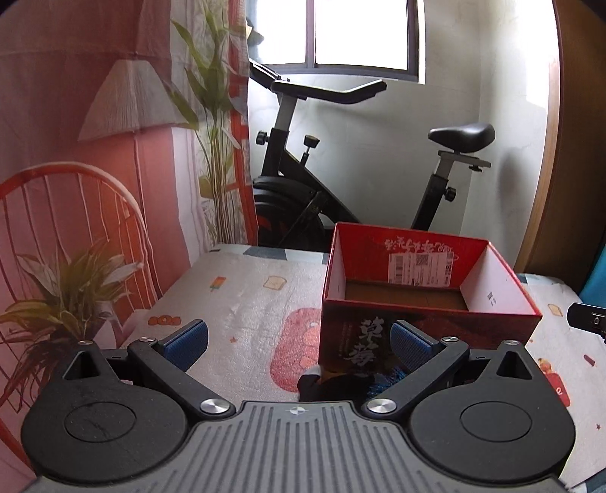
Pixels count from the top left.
How far is point [359, 141] from where the picture was taken?
=> 1.110 m
Point [235, 68] and point [400, 58]: which is further from the camera?
=> point [400, 58]
in the picture how much farther away point [350, 204] is than point [210, 163]
=> 0.622 m
